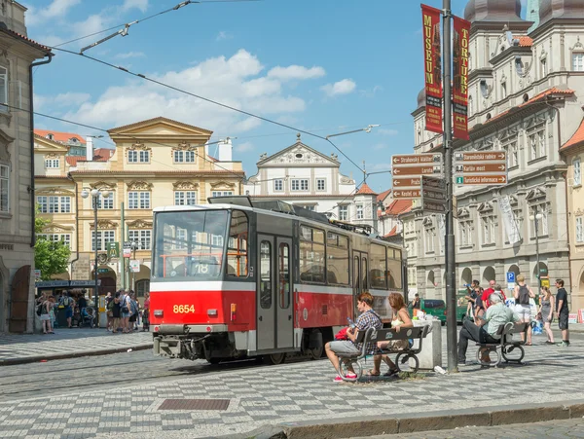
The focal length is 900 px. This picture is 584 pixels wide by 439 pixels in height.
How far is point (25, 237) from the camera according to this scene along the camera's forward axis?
33688 millimetres

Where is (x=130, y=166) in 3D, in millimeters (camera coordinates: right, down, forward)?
(-14030, -4578, 78250)

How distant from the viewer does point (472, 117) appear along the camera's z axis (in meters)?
69.8

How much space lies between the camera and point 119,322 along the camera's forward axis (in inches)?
1467

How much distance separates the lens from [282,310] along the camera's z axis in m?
18.6

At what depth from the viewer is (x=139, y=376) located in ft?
55.2

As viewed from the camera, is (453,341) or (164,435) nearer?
(164,435)

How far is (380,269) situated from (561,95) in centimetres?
3379

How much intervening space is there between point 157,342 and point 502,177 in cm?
705

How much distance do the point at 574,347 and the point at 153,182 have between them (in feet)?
193

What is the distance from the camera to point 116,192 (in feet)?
257

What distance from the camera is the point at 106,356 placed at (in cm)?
2397

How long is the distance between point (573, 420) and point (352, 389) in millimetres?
3151

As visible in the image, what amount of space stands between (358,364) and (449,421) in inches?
154

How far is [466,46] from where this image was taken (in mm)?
15305

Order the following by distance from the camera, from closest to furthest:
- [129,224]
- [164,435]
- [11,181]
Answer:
[164,435] < [11,181] < [129,224]

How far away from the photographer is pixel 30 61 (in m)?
34.5

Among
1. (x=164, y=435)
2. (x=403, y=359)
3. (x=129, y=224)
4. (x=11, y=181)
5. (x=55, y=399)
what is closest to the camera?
(x=164, y=435)

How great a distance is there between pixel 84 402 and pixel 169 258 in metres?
6.45

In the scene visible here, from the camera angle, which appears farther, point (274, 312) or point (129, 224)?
point (129, 224)

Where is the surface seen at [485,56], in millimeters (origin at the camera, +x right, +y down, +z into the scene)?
(14973, -12597, 69625)

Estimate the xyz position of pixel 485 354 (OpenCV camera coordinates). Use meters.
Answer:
(3.45, 2.42, 16.05)
